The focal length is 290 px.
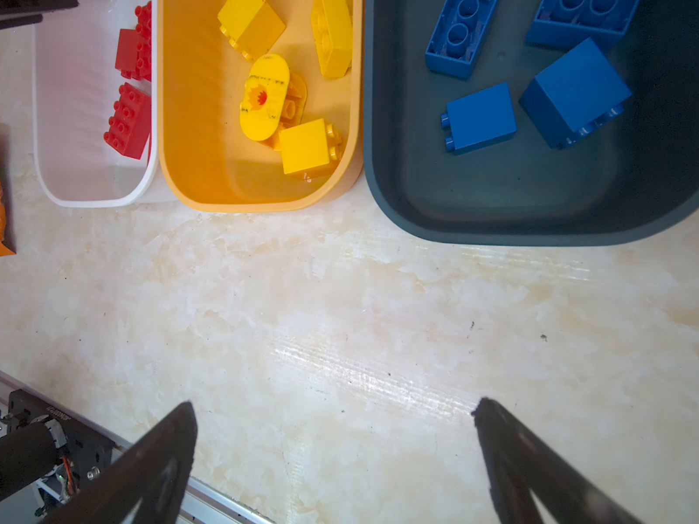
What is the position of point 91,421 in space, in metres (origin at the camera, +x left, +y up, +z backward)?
(0.326, -0.189, -0.363)

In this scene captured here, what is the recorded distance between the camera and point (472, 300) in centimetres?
22.6

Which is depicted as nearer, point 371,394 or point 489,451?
point 489,451

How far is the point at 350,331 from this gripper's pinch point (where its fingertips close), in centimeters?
15.9

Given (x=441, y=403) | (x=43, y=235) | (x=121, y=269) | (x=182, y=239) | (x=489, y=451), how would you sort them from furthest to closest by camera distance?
(x=43, y=235) → (x=121, y=269) → (x=182, y=239) → (x=441, y=403) → (x=489, y=451)

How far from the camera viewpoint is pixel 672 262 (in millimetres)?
191

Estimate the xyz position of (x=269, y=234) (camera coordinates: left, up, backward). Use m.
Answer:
(0.075, 0.025, -0.273)

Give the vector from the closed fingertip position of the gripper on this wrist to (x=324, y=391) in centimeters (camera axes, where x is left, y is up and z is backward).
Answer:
(1.7, -6.0, -16.9)

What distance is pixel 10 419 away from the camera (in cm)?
39.6

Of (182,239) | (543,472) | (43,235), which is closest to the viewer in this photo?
(543,472)

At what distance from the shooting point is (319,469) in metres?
0.271

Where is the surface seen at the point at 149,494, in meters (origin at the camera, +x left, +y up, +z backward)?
(0.053, -0.057, -0.077)

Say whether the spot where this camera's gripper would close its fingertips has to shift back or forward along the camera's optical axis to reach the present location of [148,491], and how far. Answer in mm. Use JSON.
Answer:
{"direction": "back", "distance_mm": 21}

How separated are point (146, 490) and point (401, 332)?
194 mm

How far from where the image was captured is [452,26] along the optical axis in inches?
7.68

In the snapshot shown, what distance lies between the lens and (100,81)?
313 mm

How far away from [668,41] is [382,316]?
22.4 centimetres

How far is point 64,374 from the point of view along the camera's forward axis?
1.229 ft

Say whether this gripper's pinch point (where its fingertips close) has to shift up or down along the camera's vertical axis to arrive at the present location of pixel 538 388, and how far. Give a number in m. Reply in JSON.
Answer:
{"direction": "down", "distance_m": 0.036}

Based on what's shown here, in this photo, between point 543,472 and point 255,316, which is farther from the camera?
point 255,316

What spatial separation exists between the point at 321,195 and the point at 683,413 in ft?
0.845

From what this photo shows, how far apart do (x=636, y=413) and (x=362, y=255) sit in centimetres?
20.3

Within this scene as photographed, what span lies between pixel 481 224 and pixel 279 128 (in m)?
0.168

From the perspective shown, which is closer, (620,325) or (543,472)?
(543,472)

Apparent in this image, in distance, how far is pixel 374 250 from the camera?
0.244 meters

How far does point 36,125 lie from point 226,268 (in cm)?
22.3

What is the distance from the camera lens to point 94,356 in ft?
1.166
